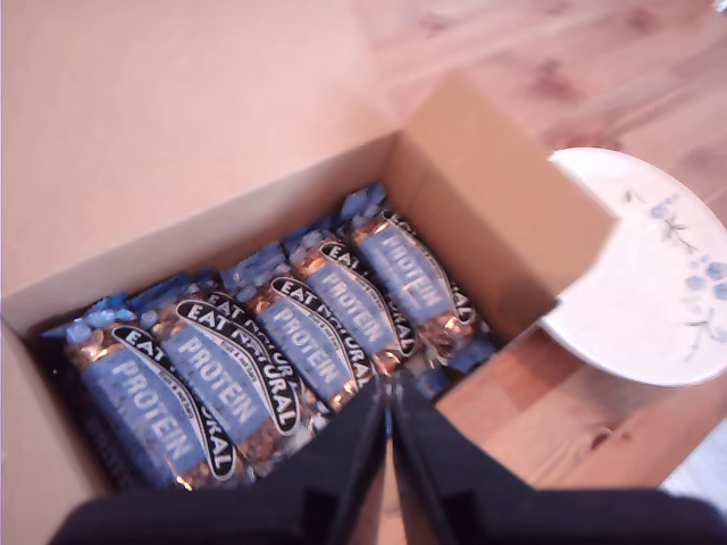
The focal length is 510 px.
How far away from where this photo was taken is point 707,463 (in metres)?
0.347

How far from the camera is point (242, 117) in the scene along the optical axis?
0.914ft

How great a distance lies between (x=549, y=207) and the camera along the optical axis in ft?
0.937

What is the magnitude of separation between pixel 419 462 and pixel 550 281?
8.60 inches

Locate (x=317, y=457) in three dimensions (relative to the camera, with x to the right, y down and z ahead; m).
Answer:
(-0.009, 0.031, 0.090)

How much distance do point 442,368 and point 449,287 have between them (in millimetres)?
52

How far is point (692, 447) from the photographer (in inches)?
13.78

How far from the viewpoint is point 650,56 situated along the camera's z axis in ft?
1.890

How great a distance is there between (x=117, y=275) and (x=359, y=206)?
0.159 meters

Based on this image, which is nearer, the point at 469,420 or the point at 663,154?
the point at 469,420

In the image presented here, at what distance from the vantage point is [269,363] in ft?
0.947

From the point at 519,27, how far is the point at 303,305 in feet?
1.385

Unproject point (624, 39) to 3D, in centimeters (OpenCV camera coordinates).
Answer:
(28.5, -27.0, 58.2)

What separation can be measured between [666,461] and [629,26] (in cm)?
49.9

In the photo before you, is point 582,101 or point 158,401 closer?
point 158,401

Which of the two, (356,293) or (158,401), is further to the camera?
(356,293)

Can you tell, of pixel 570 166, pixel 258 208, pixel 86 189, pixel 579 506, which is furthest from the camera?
pixel 570 166

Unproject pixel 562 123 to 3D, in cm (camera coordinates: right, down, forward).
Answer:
(18.2, -14.8, 48.9)

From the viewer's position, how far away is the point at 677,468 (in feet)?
1.119

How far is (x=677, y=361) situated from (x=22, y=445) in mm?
382

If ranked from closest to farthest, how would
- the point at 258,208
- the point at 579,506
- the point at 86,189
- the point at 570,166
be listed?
1. the point at 579,506
2. the point at 86,189
3. the point at 258,208
4. the point at 570,166

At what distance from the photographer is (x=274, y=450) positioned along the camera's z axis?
0.264m

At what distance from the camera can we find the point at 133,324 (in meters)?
0.276
